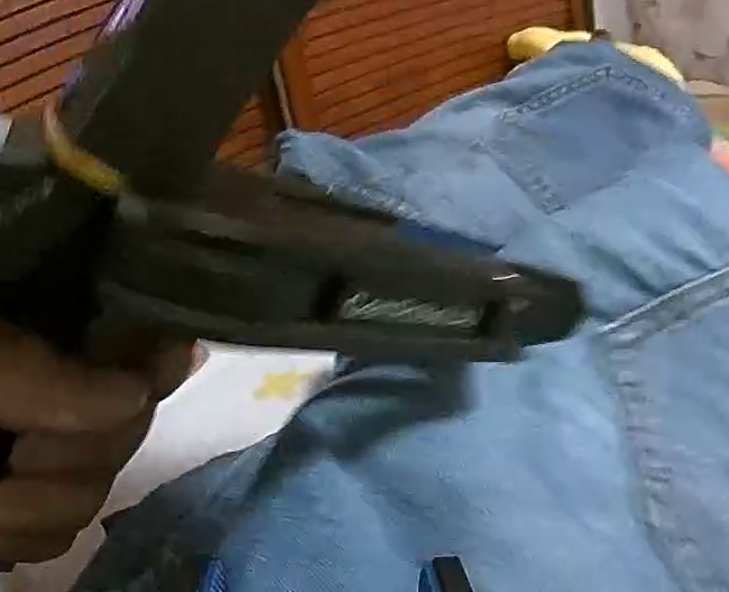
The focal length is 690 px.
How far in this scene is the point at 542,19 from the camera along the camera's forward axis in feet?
3.417

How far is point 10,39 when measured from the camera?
59.5 cm

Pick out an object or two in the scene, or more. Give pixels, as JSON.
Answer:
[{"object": "pants", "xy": [552, 444]}]

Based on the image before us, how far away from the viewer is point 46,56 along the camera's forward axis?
0.627 m

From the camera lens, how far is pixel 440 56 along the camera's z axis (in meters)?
0.917

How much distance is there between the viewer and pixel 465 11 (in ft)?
3.026

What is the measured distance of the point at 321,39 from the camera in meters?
0.779
